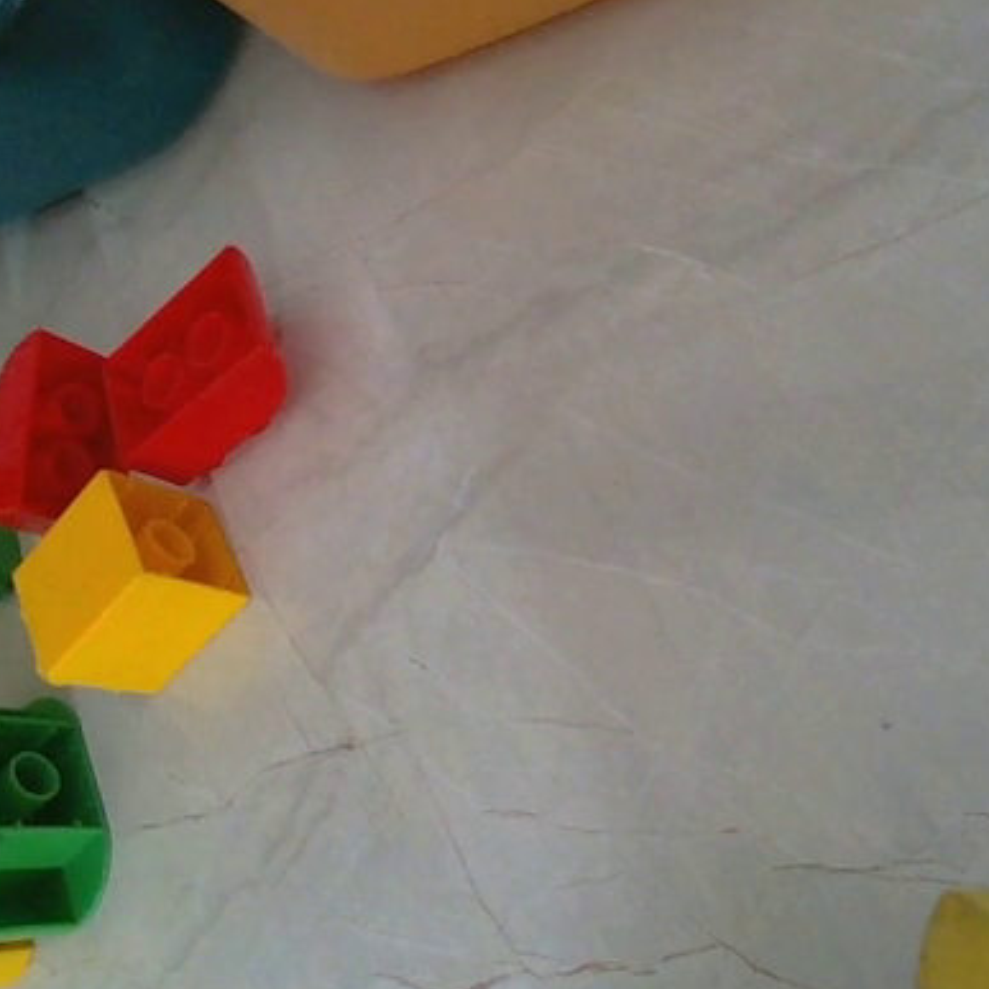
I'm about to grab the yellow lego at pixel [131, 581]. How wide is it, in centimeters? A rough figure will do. About 5 cm.
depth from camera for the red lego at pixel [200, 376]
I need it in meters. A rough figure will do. Maybe 0.22 m.
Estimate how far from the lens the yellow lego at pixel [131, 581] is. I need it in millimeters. About 209 mm.
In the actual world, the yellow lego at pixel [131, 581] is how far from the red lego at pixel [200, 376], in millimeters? Around 48 mm.
